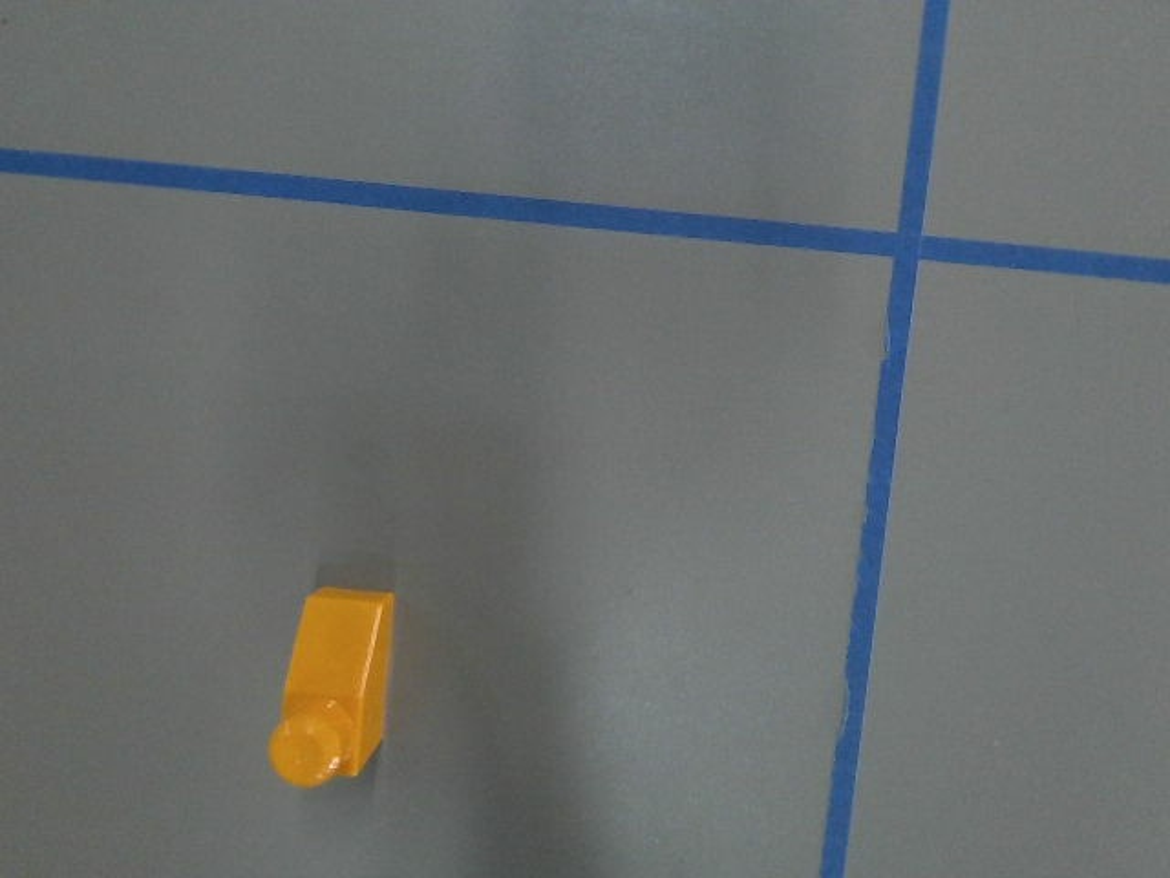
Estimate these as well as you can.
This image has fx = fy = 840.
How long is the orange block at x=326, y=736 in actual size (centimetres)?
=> 7.3
